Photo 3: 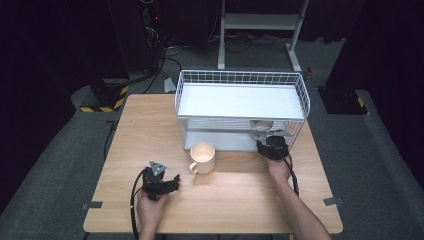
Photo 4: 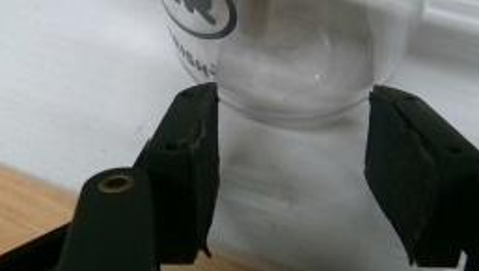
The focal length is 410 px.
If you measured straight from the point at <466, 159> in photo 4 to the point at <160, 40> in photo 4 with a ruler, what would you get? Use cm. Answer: 10.6
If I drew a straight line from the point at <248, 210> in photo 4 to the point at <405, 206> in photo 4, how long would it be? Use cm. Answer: 3.6
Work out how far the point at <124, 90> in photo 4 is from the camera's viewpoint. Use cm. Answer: 12.4
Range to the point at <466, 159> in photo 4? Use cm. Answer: 6.9
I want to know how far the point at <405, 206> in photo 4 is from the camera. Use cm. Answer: 8.1
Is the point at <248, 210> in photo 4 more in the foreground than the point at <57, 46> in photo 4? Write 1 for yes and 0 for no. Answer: 1
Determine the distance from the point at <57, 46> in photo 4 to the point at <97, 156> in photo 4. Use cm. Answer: 5.8
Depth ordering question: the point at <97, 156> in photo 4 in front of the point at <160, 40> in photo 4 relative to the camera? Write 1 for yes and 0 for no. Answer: 1
